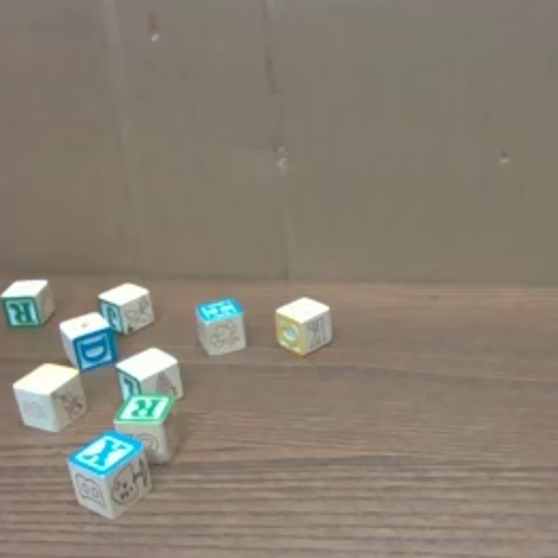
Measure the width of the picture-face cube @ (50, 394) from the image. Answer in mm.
Probably around 39 millimetres.

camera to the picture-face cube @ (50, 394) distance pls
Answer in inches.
The depth is 17.1 inches.

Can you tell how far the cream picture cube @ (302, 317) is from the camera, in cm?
Its depth is about 51.4 centimetres.

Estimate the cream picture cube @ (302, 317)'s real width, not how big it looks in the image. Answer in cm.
That'd be about 4.4 centimetres.

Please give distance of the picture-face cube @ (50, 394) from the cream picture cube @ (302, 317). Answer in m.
Somewhere around 0.179 metres.

